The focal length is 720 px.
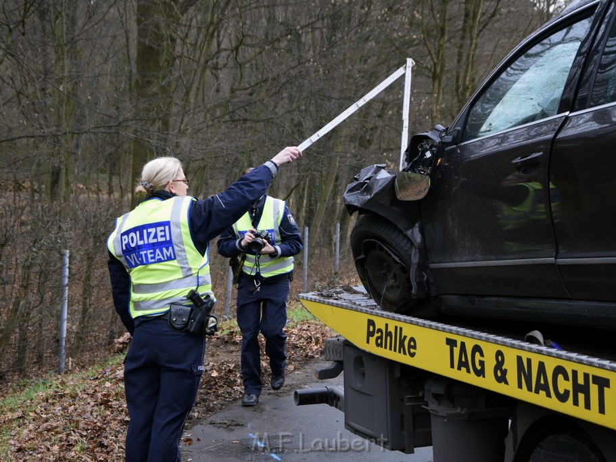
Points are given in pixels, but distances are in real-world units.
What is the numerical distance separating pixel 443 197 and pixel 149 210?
65.1 inches

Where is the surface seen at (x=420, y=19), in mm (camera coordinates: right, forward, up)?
(2586, 16431, 4830)

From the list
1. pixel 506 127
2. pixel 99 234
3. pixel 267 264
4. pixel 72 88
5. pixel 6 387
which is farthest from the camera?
pixel 72 88

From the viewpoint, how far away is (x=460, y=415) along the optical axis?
3707mm

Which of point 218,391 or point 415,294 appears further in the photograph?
point 218,391

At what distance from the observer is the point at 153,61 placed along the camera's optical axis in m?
13.6

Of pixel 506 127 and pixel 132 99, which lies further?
pixel 132 99

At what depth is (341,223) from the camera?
25.6m

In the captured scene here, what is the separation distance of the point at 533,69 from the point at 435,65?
12.1 metres

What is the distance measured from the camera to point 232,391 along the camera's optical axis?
7204 mm

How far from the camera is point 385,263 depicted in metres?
4.42

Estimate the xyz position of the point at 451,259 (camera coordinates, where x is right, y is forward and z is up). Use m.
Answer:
(0.78, 3.92, -0.16)

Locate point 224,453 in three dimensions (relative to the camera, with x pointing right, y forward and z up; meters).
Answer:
(-0.62, 5.34, -1.65)

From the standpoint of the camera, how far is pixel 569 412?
2684 millimetres

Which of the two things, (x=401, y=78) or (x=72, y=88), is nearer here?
(x=72, y=88)

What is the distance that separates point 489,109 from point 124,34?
12.6 m

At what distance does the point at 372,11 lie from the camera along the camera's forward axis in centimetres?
1557

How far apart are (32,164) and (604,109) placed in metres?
10.3

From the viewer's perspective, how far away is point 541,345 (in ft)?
9.61

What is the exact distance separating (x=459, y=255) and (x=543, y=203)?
723 mm

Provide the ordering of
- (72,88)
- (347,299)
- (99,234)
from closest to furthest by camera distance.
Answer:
(347,299) → (99,234) → (72,88)

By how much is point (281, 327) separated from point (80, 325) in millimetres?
4320

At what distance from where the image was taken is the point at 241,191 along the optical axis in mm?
4131
